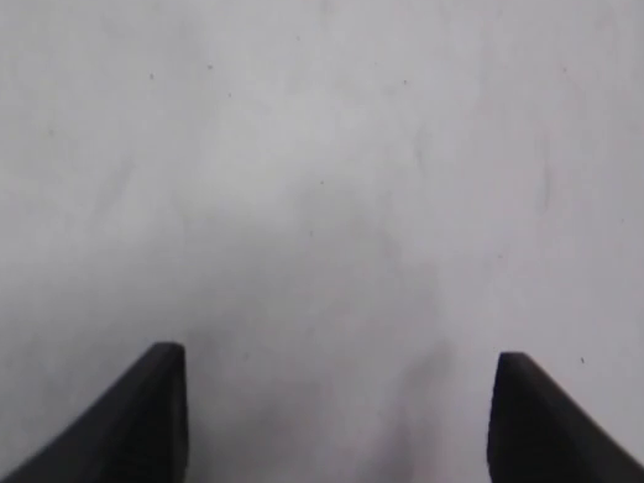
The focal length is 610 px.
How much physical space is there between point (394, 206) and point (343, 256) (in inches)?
0.80

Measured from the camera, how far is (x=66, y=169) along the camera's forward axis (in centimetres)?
13.1

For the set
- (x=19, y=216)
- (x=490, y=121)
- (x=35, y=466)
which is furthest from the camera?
(x=490, y=121)

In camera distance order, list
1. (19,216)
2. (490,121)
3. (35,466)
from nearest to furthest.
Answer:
1. (35,466)
2. (19,216)
3. (490,121)

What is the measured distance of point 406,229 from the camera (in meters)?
0.158

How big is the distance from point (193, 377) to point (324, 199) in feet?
0.169

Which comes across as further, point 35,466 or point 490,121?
point 490,121

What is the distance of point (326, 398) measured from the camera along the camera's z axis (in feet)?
0.460

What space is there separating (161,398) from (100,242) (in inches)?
1.65

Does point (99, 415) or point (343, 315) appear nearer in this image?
point (99, 415)

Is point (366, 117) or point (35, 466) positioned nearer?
point (35, 466)

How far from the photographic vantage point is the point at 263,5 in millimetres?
155

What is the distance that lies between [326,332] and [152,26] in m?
0.084

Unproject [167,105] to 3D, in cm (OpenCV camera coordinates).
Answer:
(-3.6, -3.2, 14.1)

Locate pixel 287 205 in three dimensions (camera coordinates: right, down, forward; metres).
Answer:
(-0.008, -0.009, 0.146)

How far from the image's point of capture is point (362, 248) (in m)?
0.152

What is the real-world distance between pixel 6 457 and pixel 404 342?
87mm

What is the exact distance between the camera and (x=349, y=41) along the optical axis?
0.527 ft

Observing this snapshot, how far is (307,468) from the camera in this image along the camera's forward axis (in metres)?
0.135

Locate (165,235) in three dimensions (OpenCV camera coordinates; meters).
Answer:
(-0.034, -0.001, 0.135)

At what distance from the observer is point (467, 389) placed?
0.155 m

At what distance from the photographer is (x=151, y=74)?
0.142 metres

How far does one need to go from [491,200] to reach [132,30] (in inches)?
4.07
